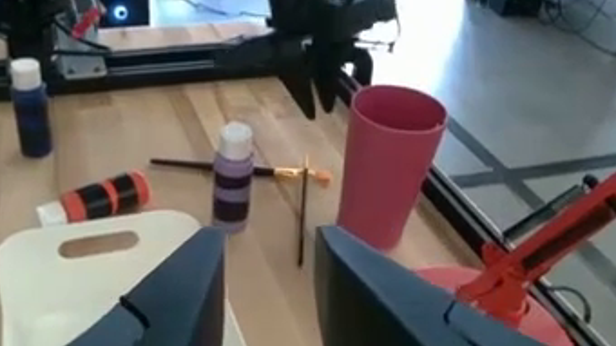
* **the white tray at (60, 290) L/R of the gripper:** left
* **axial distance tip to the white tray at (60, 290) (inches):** 11
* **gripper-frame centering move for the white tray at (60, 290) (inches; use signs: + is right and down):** -5, 7
